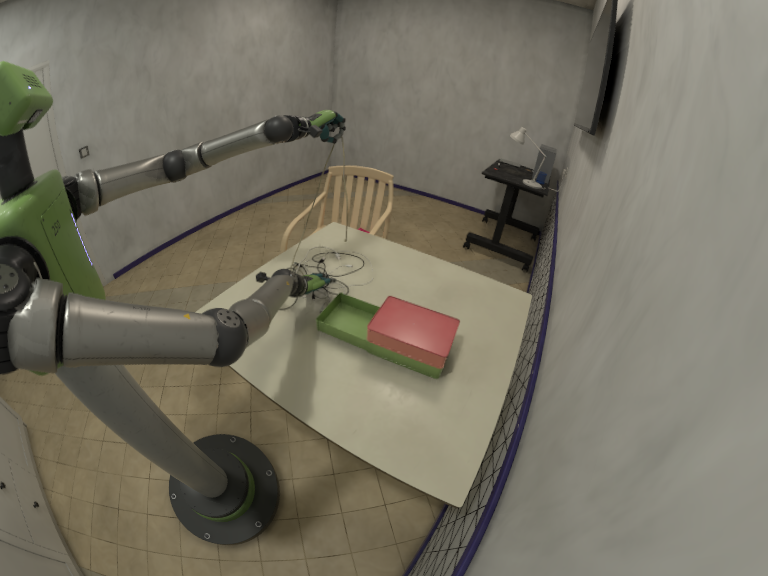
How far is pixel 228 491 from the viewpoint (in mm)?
899

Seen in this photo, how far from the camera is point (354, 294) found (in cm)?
101.6

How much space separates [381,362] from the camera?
803 millimetres

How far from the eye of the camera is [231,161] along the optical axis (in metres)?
2.753

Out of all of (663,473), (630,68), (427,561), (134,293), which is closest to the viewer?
(663,473)

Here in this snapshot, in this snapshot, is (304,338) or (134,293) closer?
(304,338)

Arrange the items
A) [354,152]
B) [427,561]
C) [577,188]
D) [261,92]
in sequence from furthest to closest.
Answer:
1. [354,152]
2. [261,92]
3. [577,188]
4. [427,561]

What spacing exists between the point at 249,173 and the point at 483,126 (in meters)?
2.686

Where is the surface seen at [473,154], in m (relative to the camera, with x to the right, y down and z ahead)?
(1.027, -1.532, 3.125)

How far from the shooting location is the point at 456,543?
58.4cm

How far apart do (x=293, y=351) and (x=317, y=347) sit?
6.9 cm

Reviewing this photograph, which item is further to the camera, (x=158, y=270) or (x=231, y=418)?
(x=158, y=270)

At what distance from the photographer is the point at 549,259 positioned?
1625 mm

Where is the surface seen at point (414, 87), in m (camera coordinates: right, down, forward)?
(0.360, -2.367, 3.004)

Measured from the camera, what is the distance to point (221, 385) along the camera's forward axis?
4.703ft

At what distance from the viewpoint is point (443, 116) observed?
3.048m

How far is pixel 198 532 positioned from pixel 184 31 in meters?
3.497

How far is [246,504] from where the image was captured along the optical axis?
0.908 m

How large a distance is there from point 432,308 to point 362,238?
0.503 metres

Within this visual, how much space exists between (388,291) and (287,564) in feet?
3.886

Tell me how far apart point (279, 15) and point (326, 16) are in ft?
2.633

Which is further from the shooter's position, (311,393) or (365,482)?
(365,482)

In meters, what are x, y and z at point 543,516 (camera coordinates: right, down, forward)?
(0.228, 0.327, 0.301)
